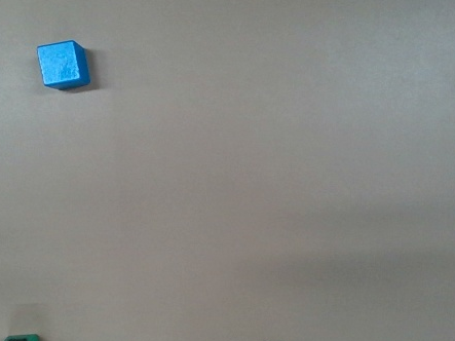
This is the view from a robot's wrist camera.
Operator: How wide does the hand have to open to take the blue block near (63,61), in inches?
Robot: 2.4 inches
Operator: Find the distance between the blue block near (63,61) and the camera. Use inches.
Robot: 19.5 inches
